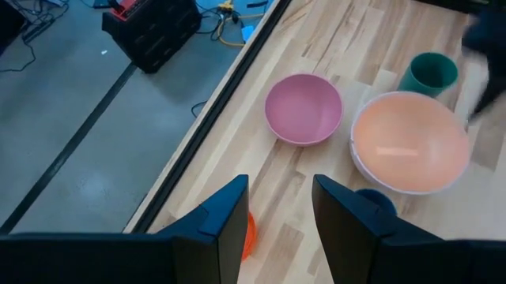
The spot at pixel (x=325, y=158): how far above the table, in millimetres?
0
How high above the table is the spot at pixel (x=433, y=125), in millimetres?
71
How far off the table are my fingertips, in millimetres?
398
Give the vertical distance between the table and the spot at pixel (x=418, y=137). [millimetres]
34
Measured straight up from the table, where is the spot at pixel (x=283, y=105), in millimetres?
26
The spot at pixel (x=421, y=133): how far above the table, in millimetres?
44
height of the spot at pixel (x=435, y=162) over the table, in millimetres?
53
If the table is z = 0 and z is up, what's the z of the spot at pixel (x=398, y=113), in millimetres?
58
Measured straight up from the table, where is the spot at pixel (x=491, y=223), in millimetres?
0
